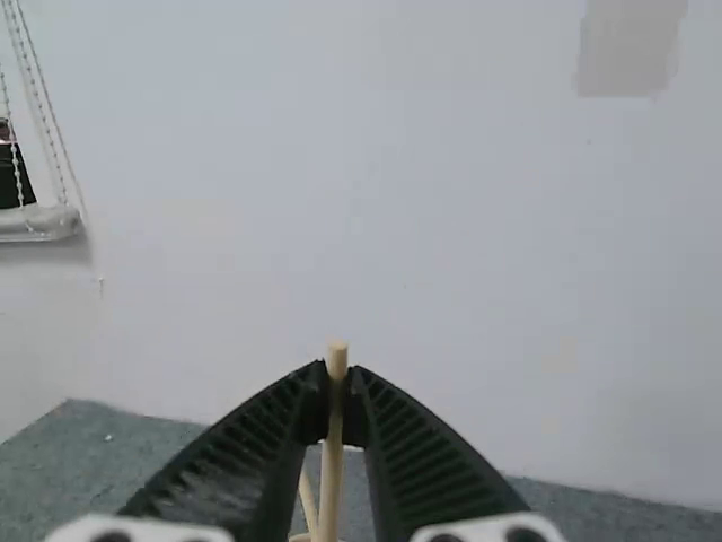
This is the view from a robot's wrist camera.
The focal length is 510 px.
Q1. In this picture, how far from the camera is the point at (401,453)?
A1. 9.2cm

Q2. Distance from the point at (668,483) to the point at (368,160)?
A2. 38.9cm

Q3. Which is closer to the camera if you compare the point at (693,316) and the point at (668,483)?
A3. the point at (693,316)

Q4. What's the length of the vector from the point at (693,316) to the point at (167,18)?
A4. 50.4cm

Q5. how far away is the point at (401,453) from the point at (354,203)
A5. 38.1cm

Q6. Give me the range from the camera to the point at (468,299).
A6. 45.5cm

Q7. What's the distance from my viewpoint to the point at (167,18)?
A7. 45.5cm

